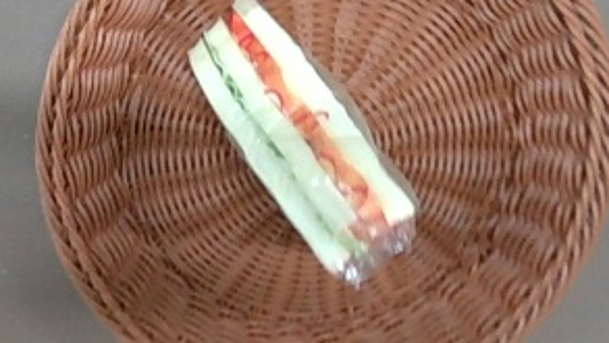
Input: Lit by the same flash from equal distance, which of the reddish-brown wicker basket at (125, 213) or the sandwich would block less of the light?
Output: The sandwich.
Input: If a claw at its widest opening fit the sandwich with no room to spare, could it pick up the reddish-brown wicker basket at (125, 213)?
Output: No.
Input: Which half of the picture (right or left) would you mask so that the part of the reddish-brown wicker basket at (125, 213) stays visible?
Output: Right.
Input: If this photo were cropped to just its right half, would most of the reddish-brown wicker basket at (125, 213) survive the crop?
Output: No.
